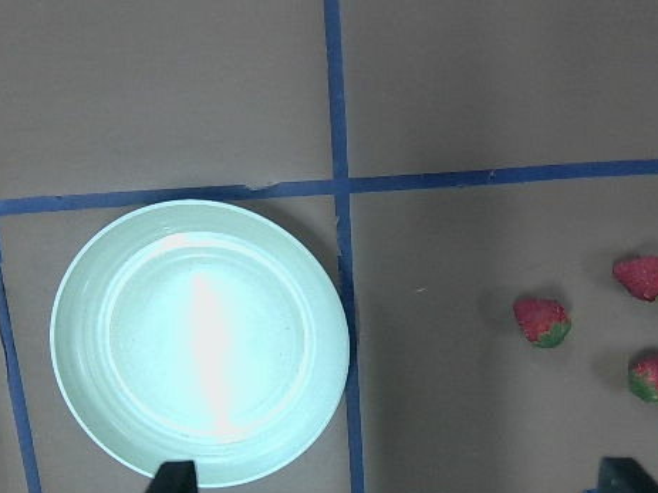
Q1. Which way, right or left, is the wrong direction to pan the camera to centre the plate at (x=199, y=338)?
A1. right

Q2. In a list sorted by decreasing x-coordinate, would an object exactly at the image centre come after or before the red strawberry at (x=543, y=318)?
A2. after

